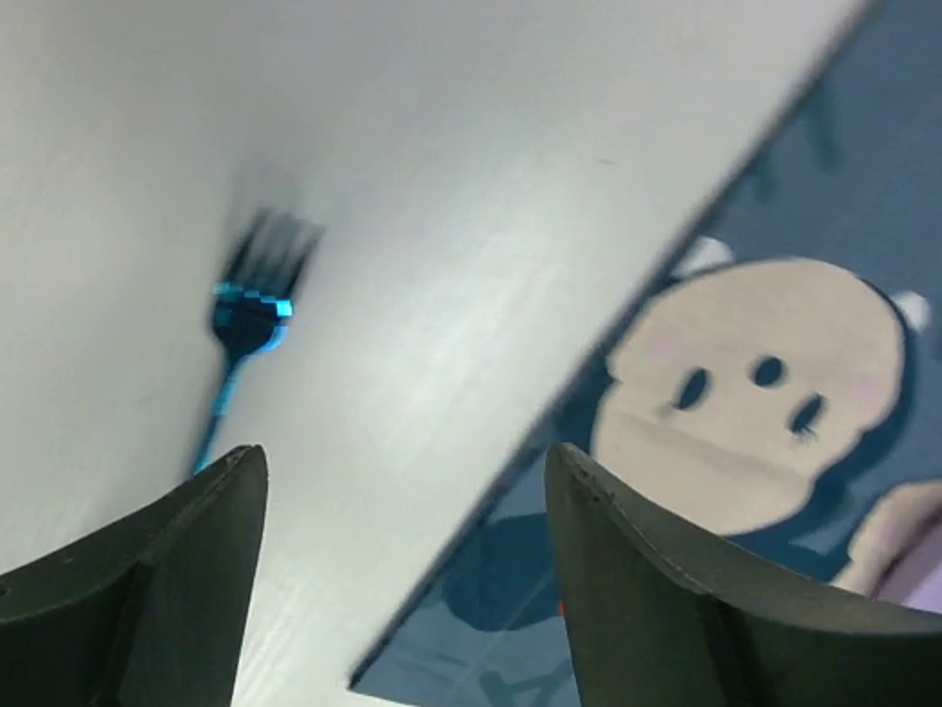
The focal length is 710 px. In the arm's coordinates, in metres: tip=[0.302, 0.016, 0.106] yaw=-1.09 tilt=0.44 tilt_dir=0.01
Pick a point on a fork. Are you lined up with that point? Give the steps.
Fork: pixel (254, 292)
Going straight down, the gripper lands at: (346, 300)
Gap right in the image ~ -0.029 m
Gap up in the image ~ 0.005 m
Image right, in the arm's axes = (cos(yaw), sin(yaw)) = (cos(-1.09), sin(-1.09)) = (0.462, -0.887)
Image up, in the arm's axes = (-sin(yaw), cos(yaw)) = (0.887, 0.462)
Move = gap right * image right + gap up * image up = -0.029 * (0.462, -0.887) + 0.005 * (0.887, 0.462) = (-0.009, 0.028) m
New position = tip + move = (0.302, 0.016) + (-0.009, 0.028) = (0.293, 0.044) m
Length of the move = sqrt((-0.009)**2 + 0.028**2) = 0.029 m
Lined up (within 0.02 m)? 0.029 >= 0.02, so no
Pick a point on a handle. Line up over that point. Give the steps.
Handle: pixel (234, 365)
Going straight down, the gripper lands at: (346, 300)
Gap right in the image ~ -0.038 m
Gap up in the image ~ -0.019 m
Image right, in the arm's axes = (cos(yaw), sin(yaw)) = (cos(-1.09), sin(-1.09)) = (0.462, -0.887)
Image up, in the arm's axes = (-sin(yaw), cos(yaw)) = (0.887, 0.462)
Move = gap right * image right + gap up * image up = -0.038 * (0.462, -0.887) + (-0.019) * (0.887, 0.462) = (-0.034, 0.025) m
New position = tip + move = (0.302, 0.016) + (-0.034, 0.025) = (0.268, 0.041) m
Length of the move = sqrt((-0.034)**2 + 0.025**2) = 0.042 m
Lined up already (within 0.02 m)? 0.042 >= 0.02, so no
